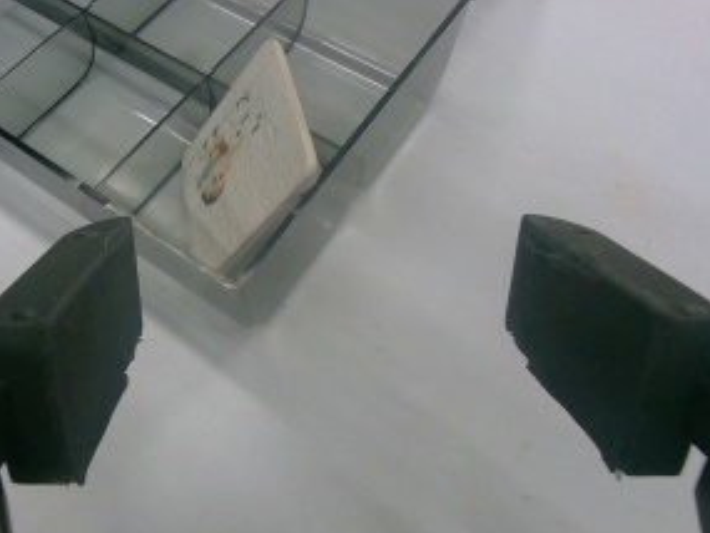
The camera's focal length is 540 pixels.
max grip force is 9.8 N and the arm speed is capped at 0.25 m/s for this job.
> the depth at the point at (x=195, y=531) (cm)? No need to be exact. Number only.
14
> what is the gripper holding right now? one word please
nothing
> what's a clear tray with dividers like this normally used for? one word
storage
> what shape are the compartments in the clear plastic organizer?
they look rectangular, split up by straight thin walls.
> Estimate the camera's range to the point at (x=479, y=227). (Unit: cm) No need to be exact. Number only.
19
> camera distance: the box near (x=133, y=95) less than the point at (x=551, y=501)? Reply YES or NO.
NO.
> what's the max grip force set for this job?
9.8 N
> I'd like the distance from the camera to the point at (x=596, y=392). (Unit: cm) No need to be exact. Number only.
8
